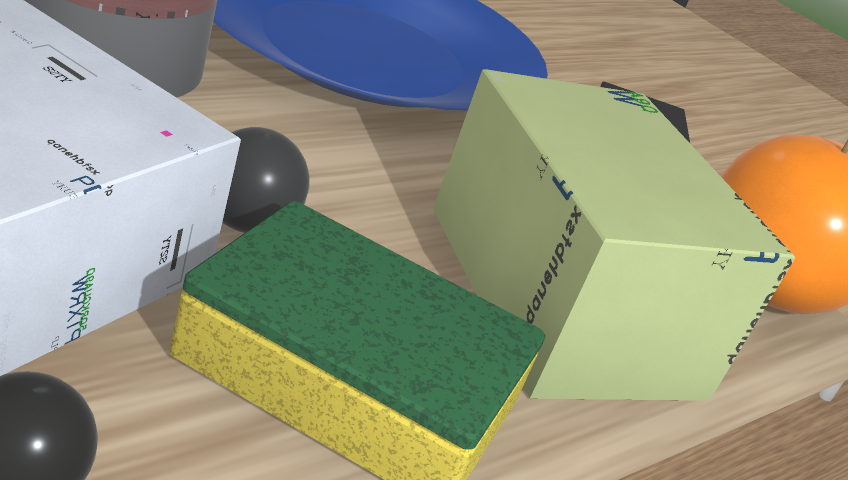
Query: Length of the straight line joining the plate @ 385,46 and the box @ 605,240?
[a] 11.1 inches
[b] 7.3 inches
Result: a
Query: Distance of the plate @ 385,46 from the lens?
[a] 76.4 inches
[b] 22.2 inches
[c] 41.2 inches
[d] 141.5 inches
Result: b
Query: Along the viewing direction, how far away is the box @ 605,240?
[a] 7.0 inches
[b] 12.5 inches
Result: b
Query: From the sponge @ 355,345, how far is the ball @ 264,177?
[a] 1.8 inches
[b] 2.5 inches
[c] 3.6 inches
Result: c
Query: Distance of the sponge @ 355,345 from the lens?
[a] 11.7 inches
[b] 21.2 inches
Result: a
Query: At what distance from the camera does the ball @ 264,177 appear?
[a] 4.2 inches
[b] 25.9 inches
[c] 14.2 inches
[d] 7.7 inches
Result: c
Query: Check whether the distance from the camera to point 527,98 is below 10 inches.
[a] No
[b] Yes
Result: a
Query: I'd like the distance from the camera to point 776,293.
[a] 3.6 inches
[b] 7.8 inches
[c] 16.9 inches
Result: c
